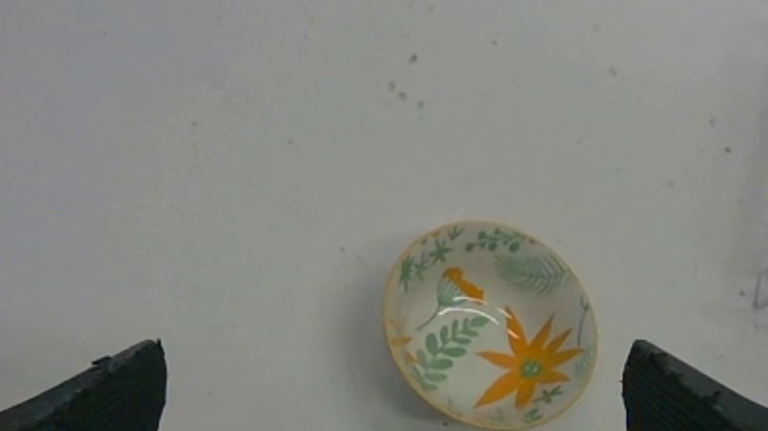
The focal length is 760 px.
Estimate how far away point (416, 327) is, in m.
0.436
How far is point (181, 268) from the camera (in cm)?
43.0
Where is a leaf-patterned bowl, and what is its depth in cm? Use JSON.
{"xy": [489, 321], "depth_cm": 45.6}
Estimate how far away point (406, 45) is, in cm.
55.3
